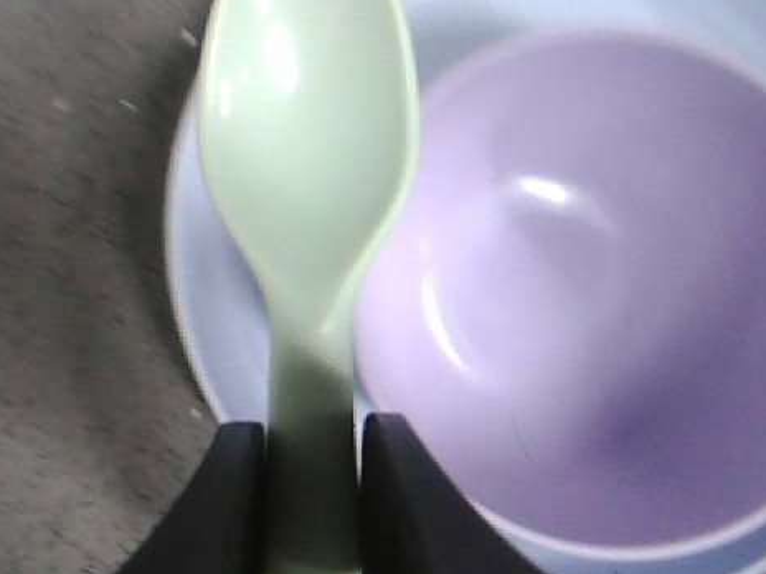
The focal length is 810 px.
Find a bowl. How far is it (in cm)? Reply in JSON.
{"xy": [608, 315], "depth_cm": 24.0}
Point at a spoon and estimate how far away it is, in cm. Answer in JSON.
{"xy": [306, 76], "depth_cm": 14.4}
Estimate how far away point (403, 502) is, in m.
0.091
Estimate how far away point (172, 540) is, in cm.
8.4
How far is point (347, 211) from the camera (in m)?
0.134
